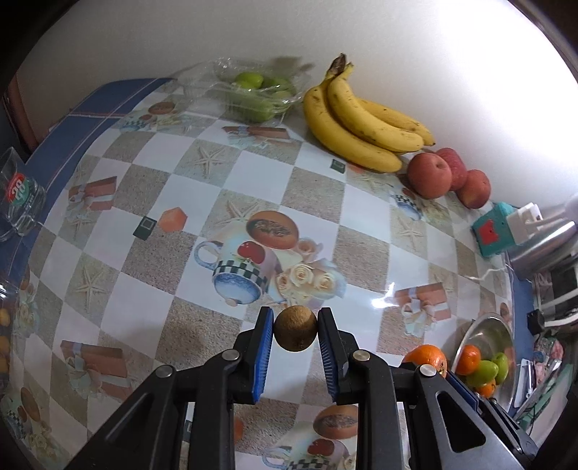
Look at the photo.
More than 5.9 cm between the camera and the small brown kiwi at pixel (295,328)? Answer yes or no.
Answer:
yes
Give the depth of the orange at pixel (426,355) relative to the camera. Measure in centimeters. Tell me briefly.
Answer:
The camera is 11.3 cm from the orange at pixel (426,355).
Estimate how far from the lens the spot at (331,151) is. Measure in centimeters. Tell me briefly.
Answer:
I'd say 28.1 cm.
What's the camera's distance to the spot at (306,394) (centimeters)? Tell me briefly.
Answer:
Depth: 16.5 cm.
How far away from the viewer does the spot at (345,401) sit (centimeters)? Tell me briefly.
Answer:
6.5 cm.
